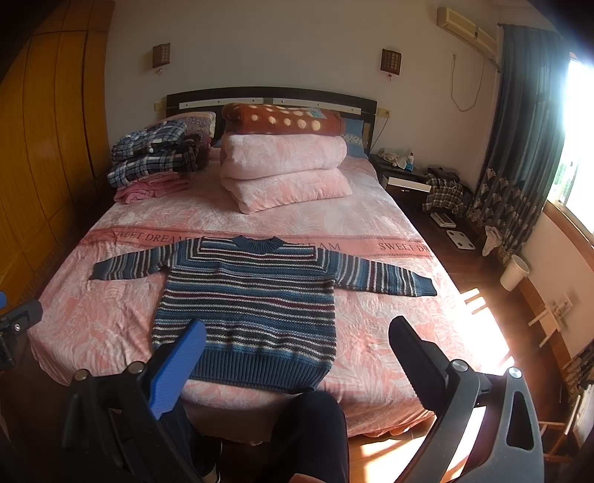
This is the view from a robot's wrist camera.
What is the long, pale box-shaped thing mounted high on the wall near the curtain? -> An air conditioner
Does the nightstand at (408, 178) lie beyond 300 centimetres of the camera? -> No
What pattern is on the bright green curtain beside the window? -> The curtain is blue-grey, not bright green; its lower part has a floral-looking pattern.
nearer the camera? pixel (104, 223) or the bed at (371, 334) -> bed at (371, 334)
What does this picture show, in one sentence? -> A sunlit bedroom where a striped sweater is spread out on a pink bed with folded bedding stacked near the headboard, seen between dark gripper parts.
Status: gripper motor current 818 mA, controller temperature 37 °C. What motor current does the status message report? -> 818 mA
